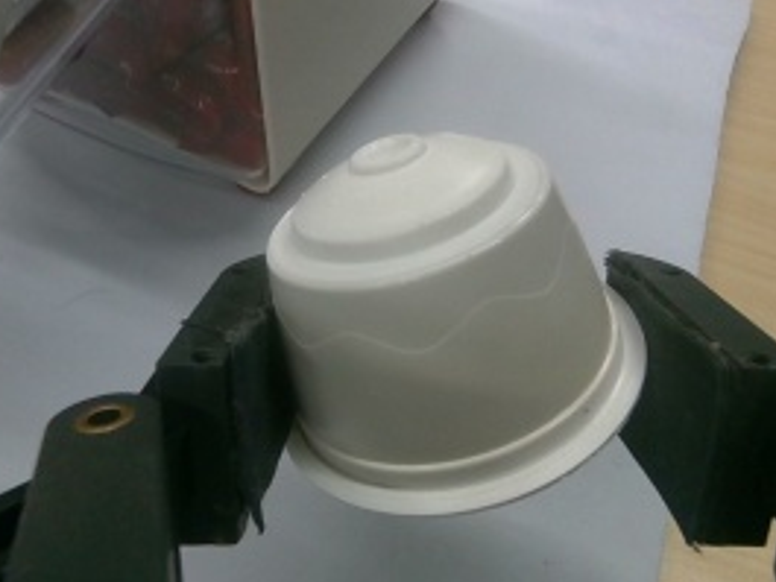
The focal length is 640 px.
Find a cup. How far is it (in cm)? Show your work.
Pixel: (464, 340)
Endpoints: (435, 136), (480, 508)
Size in pixels = √((480 − 435)² + (508 − 136)²) = 375 px
Actual size ≈ 4.6 cm
Depth = focal length × actual size / size in pixels = 640 × 4.6 / 375 = 7.9 cm
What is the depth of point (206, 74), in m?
0.159
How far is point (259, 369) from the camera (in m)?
0.078
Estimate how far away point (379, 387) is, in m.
0.075
